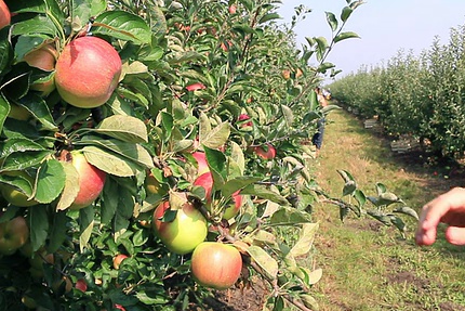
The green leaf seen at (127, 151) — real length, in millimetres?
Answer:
78 millimetres
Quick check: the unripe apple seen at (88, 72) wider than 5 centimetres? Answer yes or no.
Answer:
yes
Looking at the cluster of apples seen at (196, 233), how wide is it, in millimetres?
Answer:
107 millimetres
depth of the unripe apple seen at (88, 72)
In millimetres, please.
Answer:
662 millimetres
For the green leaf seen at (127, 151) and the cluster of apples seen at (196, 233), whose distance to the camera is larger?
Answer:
the cluster of apples
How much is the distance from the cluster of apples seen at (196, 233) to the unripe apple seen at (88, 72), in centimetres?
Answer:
29.4 centimetres
